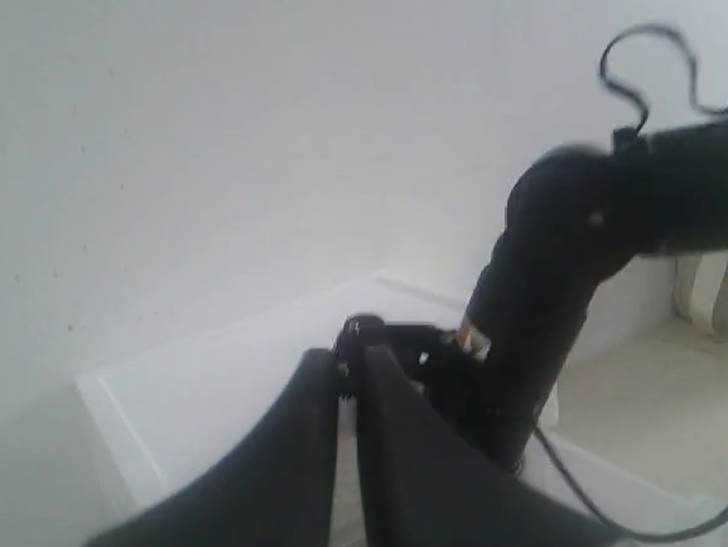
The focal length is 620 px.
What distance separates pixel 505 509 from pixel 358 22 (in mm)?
619

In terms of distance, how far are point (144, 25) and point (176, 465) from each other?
0.355 m

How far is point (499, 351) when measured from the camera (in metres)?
0.359

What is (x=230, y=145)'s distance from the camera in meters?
0.584

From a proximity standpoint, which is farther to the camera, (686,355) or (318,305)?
(686,355)

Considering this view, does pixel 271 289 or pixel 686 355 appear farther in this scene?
pixel 686 355

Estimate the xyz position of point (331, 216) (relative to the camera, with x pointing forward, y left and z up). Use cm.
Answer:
(66.4, 3.5, 6.1)

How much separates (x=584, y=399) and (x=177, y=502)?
0.872 metres

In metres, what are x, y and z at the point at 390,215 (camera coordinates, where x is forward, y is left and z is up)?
(0.705, -0.030, 0.066)

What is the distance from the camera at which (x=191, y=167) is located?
57.1cm

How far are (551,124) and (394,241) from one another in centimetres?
26.9

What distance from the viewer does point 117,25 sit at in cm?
50.5

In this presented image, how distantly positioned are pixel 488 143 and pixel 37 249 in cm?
50.4

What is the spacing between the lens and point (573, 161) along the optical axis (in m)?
0.322

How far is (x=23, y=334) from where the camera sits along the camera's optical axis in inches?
21.00

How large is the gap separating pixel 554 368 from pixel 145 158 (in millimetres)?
389

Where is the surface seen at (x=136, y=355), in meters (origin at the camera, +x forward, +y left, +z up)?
(0.592, 0.216, -0.078)

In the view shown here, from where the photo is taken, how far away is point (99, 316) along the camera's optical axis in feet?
1.846

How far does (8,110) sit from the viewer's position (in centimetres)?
48.3

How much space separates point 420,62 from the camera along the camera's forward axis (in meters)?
0.669
